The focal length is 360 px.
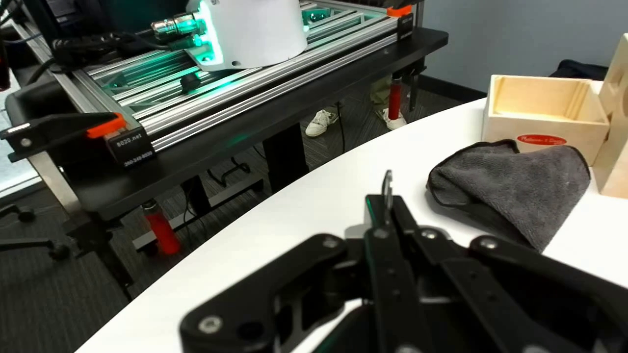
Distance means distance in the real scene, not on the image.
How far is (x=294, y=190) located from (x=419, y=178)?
0.17 m

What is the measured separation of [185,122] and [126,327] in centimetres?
22.4

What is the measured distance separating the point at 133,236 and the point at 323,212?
1331 millimetres

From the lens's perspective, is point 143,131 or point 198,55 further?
point 198,55

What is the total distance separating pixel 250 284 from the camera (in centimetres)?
9.9

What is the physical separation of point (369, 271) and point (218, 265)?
32.4 cm

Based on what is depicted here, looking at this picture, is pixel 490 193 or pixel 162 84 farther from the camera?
pixel 162 84

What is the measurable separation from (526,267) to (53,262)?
1824 mm

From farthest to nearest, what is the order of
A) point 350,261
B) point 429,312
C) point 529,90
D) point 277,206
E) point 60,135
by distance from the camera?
point 529,90 > point 277,206 > point 60,135 > point 350,261 > point 429,312

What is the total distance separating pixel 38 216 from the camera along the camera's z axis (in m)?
1.73

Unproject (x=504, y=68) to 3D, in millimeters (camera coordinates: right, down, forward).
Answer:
(971, -564, 1863)

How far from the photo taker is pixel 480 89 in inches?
80.12

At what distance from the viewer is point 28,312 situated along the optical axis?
1.30 m

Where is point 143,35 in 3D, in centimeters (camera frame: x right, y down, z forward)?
(-23.9, -19.6, 49.7)

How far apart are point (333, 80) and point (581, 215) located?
13.50 inches

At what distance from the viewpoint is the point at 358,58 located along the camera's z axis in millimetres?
560

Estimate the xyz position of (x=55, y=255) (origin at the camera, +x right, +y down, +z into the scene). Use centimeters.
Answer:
(-106.3, 31.5, 146.8)

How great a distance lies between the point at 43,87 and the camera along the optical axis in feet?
1.73

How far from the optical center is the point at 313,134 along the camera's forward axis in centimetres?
201.9

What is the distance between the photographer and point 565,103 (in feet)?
1.76

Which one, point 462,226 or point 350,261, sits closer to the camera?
point 350,261

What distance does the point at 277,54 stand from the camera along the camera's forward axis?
0.48 metres

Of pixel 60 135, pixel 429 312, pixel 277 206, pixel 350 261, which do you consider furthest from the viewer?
pixel 277 206
